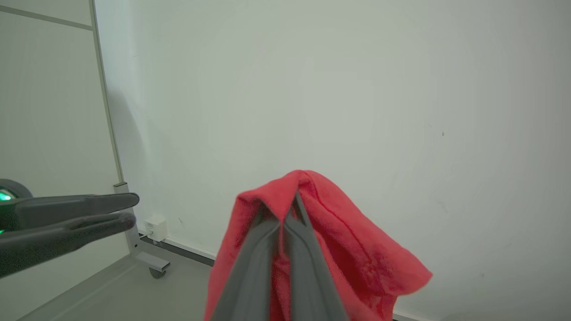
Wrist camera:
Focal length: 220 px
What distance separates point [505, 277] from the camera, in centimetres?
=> About 49.4cm from the camera.
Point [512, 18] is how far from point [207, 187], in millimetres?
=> About 919mm, straight-line.
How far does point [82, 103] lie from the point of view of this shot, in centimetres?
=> It's about 66.7cm away.
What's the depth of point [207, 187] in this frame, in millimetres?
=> 819mm, roughly.
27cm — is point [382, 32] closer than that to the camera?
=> No.
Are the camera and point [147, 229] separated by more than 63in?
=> No.
